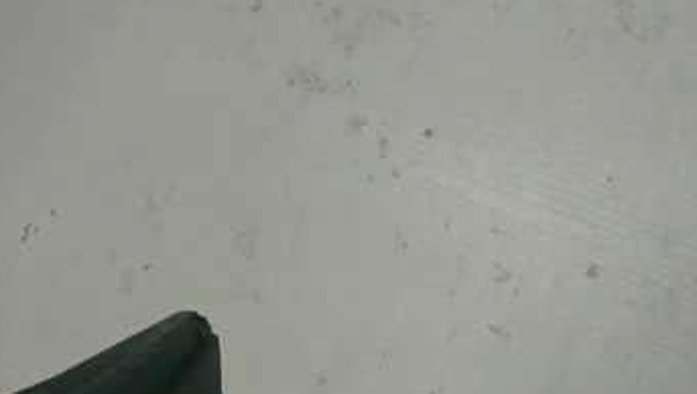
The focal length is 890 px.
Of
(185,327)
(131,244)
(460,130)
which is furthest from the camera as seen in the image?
(131,244)

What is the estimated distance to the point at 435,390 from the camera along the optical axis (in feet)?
1.175

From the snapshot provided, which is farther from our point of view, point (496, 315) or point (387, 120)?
point (387, 120)

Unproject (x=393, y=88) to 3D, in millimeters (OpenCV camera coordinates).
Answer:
(21, -48, 397)

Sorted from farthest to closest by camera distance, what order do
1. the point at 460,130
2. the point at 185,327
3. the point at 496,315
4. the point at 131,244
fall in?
1. the point at 131,244
2. the point at 460,130
3. the point at 496,315
4. the point at 185,327

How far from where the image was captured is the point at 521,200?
36.4 cm

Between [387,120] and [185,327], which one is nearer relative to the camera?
[185,327]

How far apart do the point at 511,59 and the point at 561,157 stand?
0.050 m

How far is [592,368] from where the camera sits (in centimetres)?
33.8

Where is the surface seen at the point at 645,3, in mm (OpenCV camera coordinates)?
(127, -83, 365)

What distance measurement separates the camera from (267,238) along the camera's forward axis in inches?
15.79

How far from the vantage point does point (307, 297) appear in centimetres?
38.7

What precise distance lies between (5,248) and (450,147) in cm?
22.3

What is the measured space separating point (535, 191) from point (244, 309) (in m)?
0.137

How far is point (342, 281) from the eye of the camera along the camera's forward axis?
38.4 cm

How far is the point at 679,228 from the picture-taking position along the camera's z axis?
0.338m

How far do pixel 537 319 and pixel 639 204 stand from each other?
0.206 feet

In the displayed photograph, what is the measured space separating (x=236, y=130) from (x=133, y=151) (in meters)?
0.053

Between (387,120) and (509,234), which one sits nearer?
(509,234)

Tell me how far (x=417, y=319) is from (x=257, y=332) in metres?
0.073

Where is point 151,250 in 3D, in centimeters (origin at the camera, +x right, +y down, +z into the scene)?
(-8.8, 2.5, 42.0)

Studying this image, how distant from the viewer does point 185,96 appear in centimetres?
43.4

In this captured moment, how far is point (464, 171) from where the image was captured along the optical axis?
37.6 cm
